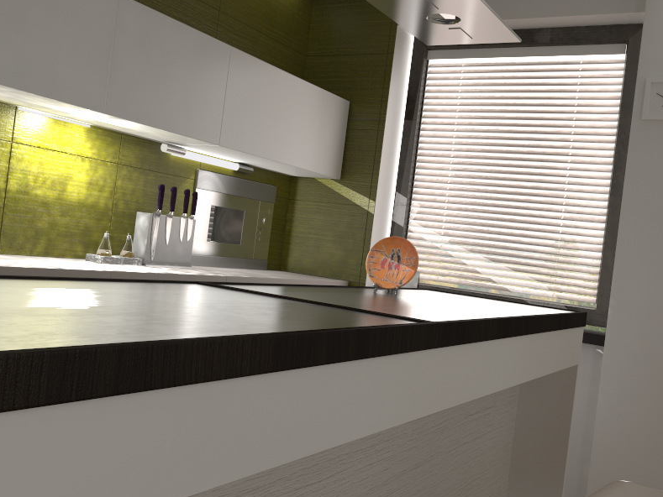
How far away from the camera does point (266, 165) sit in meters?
3.82

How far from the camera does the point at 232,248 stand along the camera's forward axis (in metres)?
3.85

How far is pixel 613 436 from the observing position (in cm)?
323

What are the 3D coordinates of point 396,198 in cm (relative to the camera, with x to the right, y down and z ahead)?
(36, -28, 410)

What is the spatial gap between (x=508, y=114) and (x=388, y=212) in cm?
1035

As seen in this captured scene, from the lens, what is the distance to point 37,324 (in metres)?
0.88

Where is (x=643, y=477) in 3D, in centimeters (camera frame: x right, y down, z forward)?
(130, 96, 316)

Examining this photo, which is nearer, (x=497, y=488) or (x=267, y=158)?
(x=497, y=488)

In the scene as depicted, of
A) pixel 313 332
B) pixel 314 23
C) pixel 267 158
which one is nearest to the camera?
pixel 313 332

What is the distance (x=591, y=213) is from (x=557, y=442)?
1265 mm

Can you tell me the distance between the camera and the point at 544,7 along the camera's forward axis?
3.60 meters

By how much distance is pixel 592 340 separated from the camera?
335 centimetres

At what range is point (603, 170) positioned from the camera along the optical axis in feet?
11.8

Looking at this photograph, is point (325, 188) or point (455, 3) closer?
point (455, 3)

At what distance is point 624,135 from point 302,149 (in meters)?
1.54

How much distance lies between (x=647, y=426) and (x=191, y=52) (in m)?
2.44

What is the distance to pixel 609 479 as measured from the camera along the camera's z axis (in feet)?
10.6

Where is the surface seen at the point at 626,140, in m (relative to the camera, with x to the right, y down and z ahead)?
(1.38, -0.51, 3.52)

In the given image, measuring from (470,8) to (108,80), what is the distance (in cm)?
129

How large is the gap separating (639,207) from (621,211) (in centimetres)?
8

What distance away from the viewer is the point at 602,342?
333cm

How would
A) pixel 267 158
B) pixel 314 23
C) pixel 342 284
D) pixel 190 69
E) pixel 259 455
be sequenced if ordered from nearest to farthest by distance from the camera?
1. pixel 259 455
2. pixel 190 69
3. pixel 267 158
4. pixel 342 284
5. pixel 314 23

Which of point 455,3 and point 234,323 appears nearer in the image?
point 234,323
